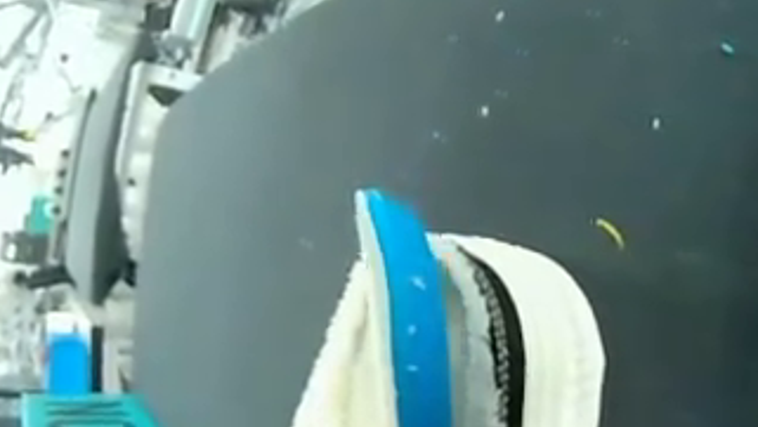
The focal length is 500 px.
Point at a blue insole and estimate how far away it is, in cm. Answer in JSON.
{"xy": [400, 310], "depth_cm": 9.9}
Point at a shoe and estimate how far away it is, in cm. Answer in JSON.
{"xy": [558, 376], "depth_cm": 11.7}
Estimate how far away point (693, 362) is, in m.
0.12
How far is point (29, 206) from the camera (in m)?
3.22
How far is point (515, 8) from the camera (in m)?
0.18
